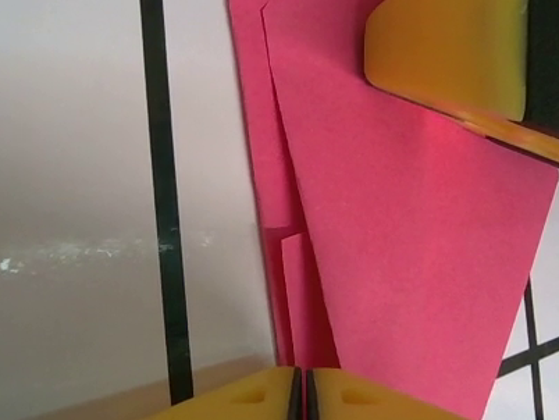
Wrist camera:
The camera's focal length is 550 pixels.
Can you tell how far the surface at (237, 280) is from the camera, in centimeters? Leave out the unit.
9.6
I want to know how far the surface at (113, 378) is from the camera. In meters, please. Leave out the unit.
0.083
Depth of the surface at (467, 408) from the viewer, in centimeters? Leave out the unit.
12.3
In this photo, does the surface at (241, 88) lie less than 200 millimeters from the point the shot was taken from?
yep
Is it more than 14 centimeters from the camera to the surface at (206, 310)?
nope
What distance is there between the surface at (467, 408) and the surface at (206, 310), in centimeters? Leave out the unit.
6.9
